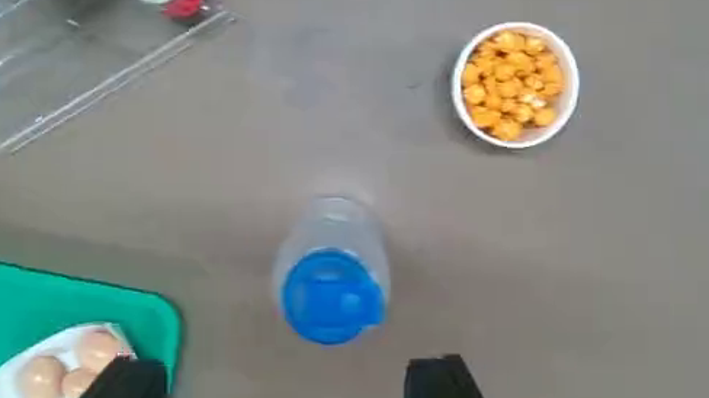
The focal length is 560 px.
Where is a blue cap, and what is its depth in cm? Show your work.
Position in the image: (331, 299)
Opposite edges: (305, 256), (354, 338)
Size in pixels = √((354 − 305)² + (338 − 256)²) = 96 px
Physical size ≈ 6.3 cm
Distance from the camera = focal length × physical size / size in pixels = 560 × 6.3 / 96 = 36.8 cm
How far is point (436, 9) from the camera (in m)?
0.586
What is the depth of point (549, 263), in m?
0.610
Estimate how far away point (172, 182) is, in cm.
61.4
